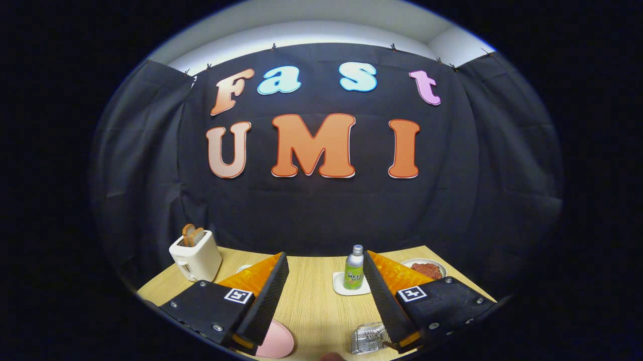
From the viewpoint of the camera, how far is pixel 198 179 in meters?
0.734

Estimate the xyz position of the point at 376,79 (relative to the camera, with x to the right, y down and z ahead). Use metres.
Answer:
(0.242, -0.592, 0.596)

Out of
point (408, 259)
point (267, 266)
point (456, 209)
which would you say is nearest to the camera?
point (267, 266)

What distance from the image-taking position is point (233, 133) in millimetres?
667

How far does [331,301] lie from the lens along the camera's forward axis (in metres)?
0.381

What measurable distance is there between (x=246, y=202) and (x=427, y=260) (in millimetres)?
859

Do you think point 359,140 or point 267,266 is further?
point 359,140

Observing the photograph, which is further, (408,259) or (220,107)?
(220,107)

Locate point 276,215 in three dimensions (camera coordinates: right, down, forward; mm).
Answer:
(-226, 152, 726)

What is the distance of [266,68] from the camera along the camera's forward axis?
2.003ft

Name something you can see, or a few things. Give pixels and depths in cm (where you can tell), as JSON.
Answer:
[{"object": "pale wooden table", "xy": [311, 301], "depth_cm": 38.1}, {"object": "silver wire cutlery holder", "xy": [368, 338]}, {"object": "pink round plate", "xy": [276, 342]}]

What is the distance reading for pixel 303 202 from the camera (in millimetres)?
705

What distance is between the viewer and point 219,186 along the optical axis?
0.729 metres

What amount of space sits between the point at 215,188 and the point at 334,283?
761 millimetres

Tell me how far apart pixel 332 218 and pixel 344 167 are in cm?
26.0

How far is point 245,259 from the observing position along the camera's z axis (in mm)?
597

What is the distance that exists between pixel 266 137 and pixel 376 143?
474mm

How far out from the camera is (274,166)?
68.4cm
